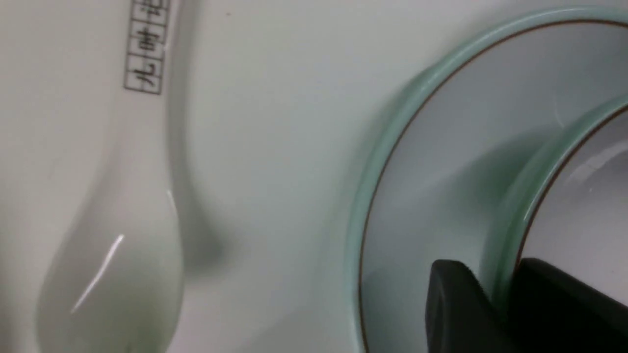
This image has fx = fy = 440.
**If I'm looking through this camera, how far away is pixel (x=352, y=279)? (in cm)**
14

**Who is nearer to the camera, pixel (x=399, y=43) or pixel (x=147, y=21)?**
pixel (x=147, y=21)

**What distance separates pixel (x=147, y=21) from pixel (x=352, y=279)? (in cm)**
10

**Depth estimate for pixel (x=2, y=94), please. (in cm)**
12

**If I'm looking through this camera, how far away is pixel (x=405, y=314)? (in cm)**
14

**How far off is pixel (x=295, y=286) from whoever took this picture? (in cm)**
14

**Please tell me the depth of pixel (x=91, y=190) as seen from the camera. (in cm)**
13

